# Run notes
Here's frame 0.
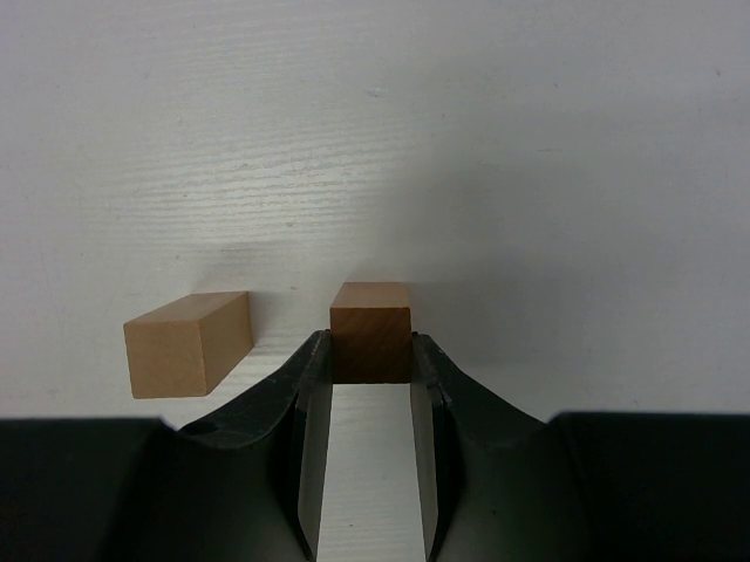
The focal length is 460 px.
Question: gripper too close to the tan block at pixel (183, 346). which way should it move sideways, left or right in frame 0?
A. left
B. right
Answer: B. right

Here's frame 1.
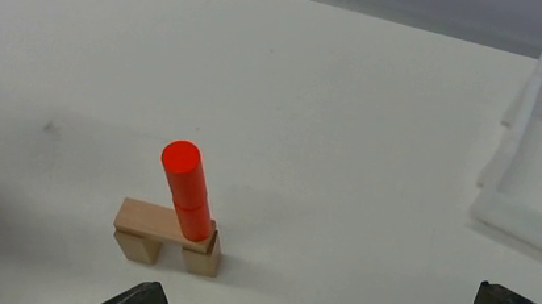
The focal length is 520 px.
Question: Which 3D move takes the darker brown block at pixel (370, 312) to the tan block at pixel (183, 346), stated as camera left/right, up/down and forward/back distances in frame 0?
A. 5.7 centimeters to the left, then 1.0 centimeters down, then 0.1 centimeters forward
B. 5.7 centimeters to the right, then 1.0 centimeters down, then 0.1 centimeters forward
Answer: A. 5.7 centimeters to the left, then 1.0 centimeters down, then 0.1 centimeters forward

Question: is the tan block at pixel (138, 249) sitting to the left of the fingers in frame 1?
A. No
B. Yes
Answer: B. Yes

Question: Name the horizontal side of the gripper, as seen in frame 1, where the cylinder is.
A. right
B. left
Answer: B. left

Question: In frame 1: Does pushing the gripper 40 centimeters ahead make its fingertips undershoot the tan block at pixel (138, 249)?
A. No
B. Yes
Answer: A. No

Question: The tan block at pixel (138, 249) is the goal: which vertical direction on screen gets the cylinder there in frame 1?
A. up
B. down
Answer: B. down

